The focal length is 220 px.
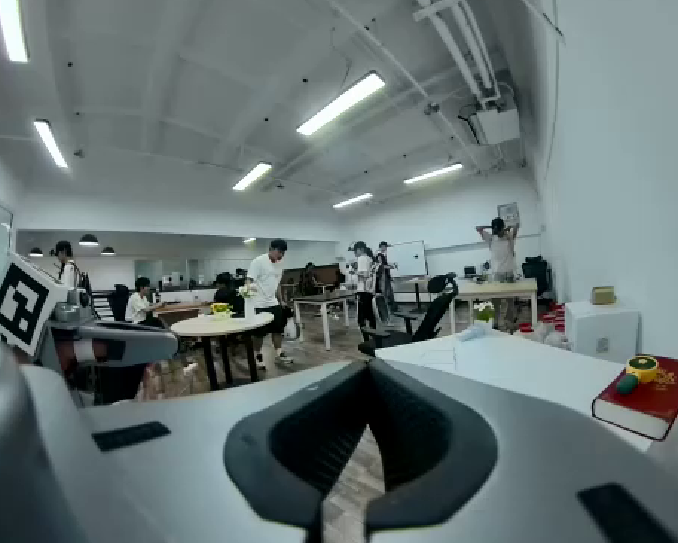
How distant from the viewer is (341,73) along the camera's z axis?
2416 millimetres

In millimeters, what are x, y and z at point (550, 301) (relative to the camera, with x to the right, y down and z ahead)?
(4132, 705, 3331)

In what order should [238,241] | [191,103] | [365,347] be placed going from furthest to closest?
[238,241], [191,103], [365,347]

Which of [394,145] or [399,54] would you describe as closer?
[399,54]

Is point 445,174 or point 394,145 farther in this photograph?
point 445,174

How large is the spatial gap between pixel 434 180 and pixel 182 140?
233.06 inches

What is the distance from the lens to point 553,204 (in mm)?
2142

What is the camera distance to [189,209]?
4.445 metres

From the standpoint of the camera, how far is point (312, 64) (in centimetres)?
227.5

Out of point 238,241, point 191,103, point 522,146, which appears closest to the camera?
point 191,103

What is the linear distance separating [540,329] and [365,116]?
12.040ft

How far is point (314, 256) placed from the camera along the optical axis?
6228 millimetres

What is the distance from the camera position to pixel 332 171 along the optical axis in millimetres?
5198

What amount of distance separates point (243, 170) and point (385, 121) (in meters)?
3.522

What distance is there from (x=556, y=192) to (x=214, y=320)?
401.4 centimetres

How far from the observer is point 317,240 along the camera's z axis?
6.253 metres

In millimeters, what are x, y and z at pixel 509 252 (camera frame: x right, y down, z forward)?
(2410, -232, 2659)

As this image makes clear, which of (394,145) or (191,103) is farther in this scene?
(394,145)

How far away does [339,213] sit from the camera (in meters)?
6.448

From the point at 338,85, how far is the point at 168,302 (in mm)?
4906

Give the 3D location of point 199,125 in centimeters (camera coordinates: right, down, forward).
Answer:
(-261.1, -255.0, 332.7)

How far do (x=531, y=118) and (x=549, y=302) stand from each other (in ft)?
11.370

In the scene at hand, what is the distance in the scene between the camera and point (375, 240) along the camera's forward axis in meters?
6.490
